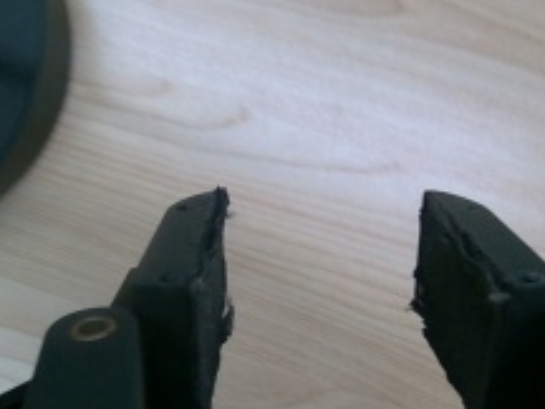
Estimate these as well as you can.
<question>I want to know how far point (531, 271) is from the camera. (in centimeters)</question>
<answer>The camera is 7.4 cm from point (531, 271).</answer>
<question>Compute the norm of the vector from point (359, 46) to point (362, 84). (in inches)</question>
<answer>I get 0.6 in.</answer>
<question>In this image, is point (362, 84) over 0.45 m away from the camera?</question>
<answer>nope</answer>
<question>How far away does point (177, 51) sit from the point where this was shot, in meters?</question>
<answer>Approximately 0.222 m.</answer>
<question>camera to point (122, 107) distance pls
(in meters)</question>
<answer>About 0.222 m.</answer>
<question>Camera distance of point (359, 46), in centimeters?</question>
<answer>Approximately 22.5 cm.</answer>
